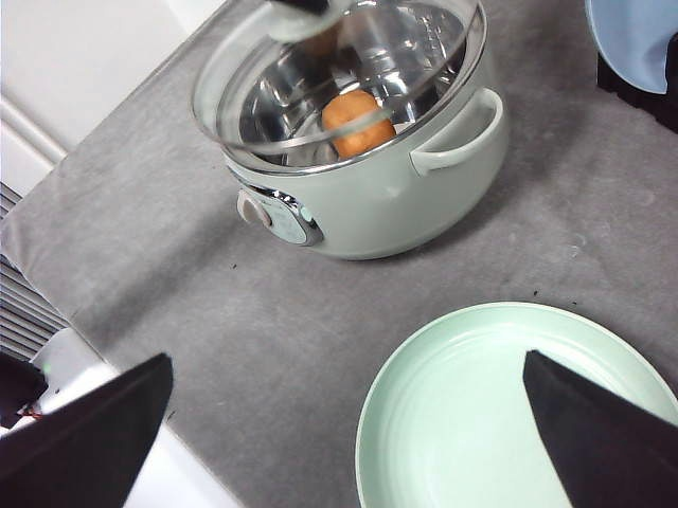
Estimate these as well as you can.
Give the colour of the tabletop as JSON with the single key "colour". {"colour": "grey"}
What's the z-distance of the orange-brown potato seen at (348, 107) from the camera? 42.4 centimeters
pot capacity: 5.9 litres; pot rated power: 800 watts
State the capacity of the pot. The pot's capacity is 5.9 litres.
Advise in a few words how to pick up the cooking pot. Hold it level by both side handles.
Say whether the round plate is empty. Yes, there is nothing on the plate.
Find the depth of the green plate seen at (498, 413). 32.6 centimeters
